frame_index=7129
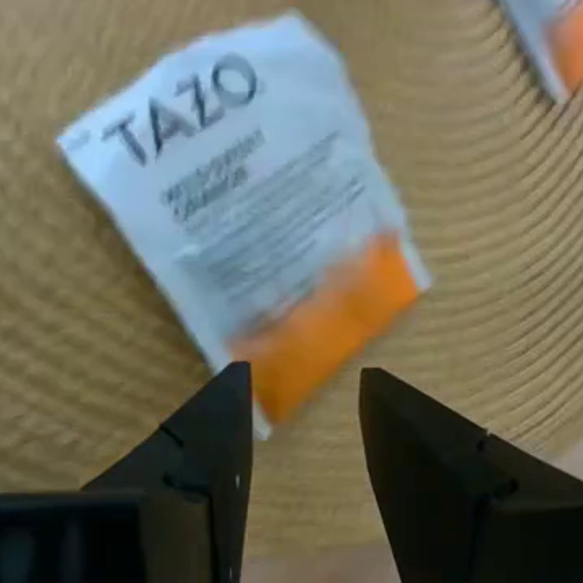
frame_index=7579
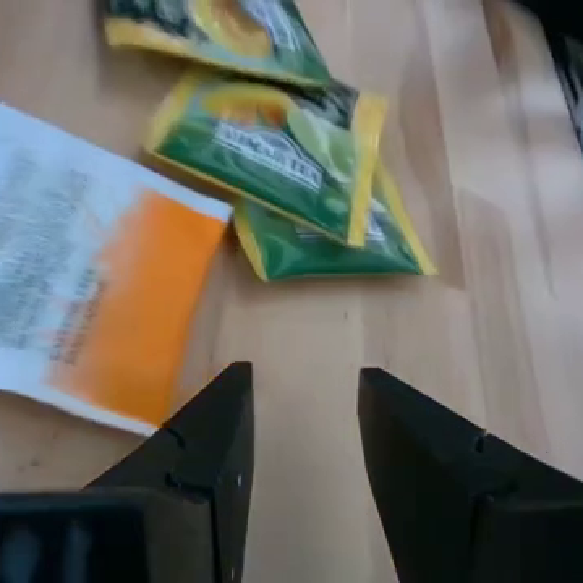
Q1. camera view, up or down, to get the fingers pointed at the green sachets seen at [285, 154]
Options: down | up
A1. up

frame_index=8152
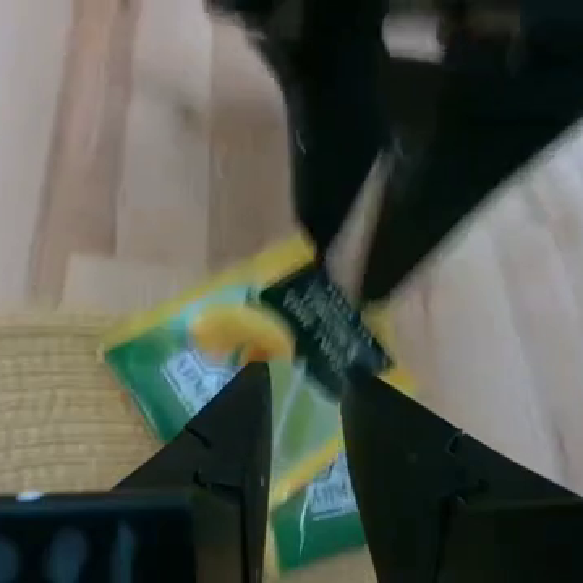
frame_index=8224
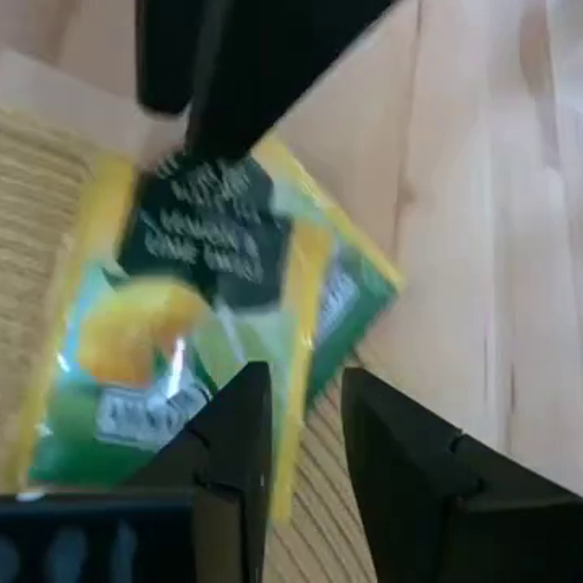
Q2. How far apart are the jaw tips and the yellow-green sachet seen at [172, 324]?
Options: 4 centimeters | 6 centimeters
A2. 4 centimeters

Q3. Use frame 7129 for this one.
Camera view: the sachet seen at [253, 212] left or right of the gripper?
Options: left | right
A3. left

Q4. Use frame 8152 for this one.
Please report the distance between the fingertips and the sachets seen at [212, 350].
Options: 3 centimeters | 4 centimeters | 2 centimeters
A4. 4 centimeters

